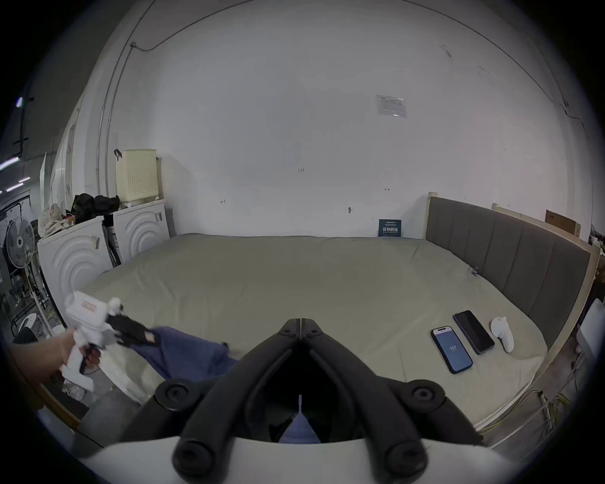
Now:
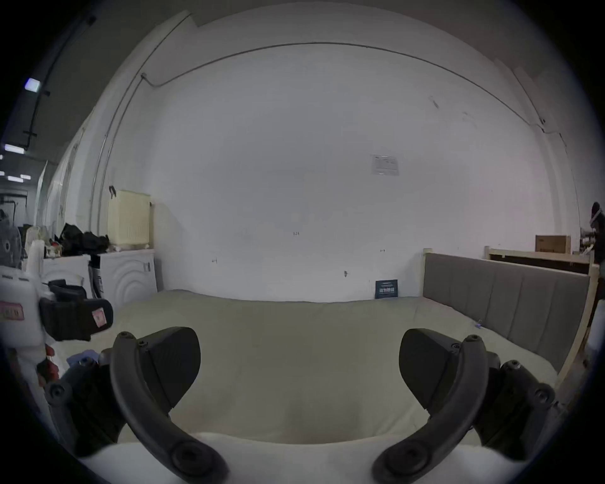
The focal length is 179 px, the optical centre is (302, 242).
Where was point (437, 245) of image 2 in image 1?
[442, 191]
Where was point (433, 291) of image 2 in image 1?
[434, 234]
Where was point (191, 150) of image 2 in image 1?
[193, 101]
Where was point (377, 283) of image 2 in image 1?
[381, 221]
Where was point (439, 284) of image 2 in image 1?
[441, 227]
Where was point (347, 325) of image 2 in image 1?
[346, 256]
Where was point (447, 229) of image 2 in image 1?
[454, 177]
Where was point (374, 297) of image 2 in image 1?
[377, 235]
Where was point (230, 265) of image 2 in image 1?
[238, 205]
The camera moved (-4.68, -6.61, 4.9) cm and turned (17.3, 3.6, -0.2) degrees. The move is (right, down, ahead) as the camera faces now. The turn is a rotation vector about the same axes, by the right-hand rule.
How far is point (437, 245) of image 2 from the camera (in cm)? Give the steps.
In image 1: (442, 191)
Lens distortion: too large to triangulate
Estimated depth ≈ 116.1 cm
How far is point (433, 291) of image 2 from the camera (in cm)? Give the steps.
In image 1: (434, 234)
Lens distortion: too large to triangulate
Estimated depth ≈ 92.9 cm
